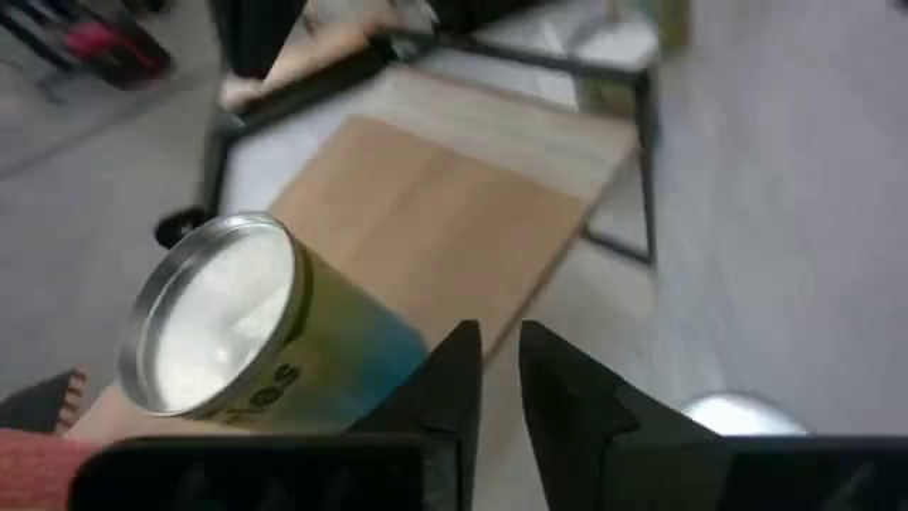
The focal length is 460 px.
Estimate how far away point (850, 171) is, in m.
0.327
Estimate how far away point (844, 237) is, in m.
0.307
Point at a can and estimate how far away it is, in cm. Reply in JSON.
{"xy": [266, 349], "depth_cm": 12.4}
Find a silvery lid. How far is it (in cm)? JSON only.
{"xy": [213, 311], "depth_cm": 13.6}
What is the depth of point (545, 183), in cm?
23.5
